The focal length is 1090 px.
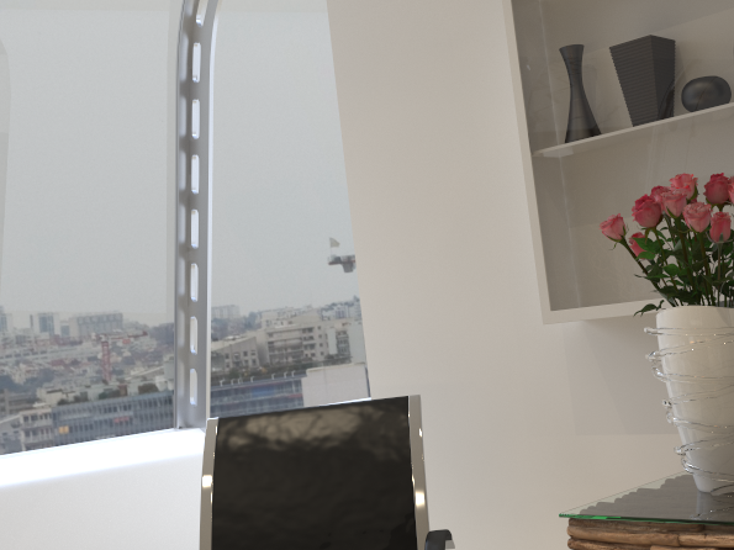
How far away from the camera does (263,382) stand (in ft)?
21.3

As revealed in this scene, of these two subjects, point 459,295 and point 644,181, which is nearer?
point 644,181

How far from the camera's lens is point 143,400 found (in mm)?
6122

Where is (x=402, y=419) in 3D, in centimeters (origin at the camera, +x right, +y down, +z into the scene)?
(10, 41, 310)

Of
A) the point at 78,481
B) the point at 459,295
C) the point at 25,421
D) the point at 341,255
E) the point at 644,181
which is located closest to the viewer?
the point at 644,181

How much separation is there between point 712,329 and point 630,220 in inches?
25.7

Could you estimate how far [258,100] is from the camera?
6127 mm

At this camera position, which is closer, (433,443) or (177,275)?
(433,443)

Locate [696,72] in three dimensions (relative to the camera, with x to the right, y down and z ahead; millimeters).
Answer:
(783, -482, 2550)

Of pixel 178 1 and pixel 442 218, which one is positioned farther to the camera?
pixel 178 1

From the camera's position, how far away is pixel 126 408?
6.08m

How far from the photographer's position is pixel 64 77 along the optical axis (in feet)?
18.3

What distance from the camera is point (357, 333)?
6.75 metres

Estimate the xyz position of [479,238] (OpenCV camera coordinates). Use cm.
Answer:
(34, -11, 329)

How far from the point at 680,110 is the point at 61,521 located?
3905 millimetres

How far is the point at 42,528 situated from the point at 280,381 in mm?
1680

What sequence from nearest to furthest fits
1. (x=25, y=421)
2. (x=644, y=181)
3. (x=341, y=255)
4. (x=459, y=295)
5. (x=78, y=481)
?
(x=644, y=181) → (x=459, y=295) → (x=78, y=481) → (x=25, y=421) → (x=341, y=255)

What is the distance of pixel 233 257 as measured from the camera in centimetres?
624

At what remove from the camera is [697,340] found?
214 cm

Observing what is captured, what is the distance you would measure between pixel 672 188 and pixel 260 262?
168 inches

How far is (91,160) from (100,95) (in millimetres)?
341

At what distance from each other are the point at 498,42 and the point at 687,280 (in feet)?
4.03

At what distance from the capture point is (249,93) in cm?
609
